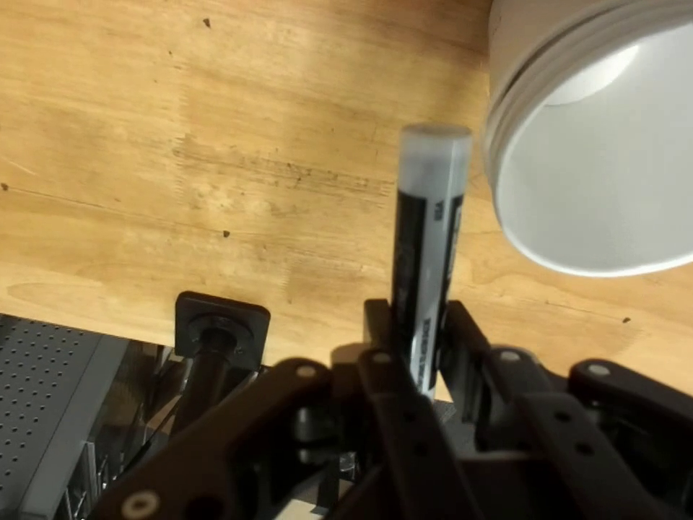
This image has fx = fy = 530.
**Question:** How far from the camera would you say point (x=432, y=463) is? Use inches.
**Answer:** 3.4 inches

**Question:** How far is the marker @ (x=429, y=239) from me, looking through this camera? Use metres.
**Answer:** 0.136 metres

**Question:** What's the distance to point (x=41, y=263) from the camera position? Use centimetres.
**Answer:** 40.6 centimetres

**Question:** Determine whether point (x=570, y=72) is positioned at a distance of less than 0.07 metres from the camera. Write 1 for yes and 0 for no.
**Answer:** 0

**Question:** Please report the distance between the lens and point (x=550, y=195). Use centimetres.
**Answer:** 19.9 centimetres

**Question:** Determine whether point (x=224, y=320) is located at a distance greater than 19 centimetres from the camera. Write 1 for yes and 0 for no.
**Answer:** 1

